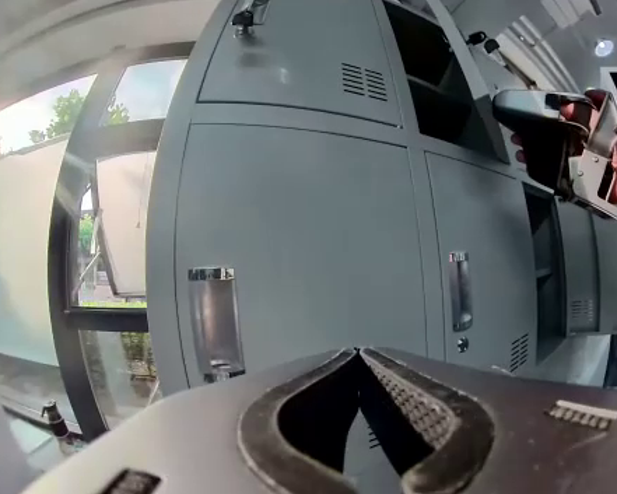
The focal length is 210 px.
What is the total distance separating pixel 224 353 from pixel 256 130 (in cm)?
22.5

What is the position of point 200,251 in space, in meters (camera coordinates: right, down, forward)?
(-0.100, 0.004, 0.192)

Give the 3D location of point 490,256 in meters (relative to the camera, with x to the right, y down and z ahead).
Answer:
(0.282, 0.015, 0.256)

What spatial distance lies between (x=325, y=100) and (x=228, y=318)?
0.879 feet

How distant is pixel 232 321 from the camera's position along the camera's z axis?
0.19 metres

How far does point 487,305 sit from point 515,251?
136 mm

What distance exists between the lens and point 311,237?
21.1cm

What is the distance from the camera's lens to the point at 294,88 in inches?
9.05

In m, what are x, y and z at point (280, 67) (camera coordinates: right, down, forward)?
(-0.046, -0.230, 0.231)

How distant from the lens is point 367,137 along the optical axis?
23.8cm

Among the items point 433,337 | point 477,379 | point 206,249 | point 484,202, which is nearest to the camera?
point 477,379

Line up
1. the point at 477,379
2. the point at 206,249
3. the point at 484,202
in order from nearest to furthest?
the point at 477,379 → the point at 206,249 → the point at 484,202

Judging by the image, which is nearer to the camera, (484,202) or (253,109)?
(253,109)

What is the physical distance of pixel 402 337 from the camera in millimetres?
213

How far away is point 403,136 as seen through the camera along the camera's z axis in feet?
0.82

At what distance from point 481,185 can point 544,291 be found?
52.2 centimetres

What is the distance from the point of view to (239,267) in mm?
197

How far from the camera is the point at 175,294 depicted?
7.24 inches

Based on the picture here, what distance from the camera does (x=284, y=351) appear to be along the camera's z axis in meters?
0.19

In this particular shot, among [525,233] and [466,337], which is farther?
[525,233]

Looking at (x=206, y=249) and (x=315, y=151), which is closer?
(x=206, y=249)

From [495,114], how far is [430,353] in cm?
30.2

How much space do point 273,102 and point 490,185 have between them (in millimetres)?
364
